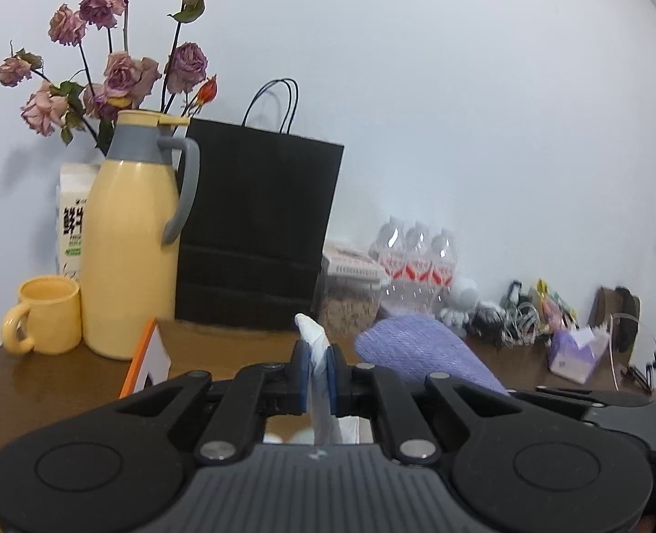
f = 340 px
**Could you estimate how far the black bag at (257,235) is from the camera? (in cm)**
53.6 cm

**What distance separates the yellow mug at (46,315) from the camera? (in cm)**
31.5 cm

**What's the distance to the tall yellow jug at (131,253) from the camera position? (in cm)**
35.5 cm

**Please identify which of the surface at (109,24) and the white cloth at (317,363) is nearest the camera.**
The white cloth at (317,363)

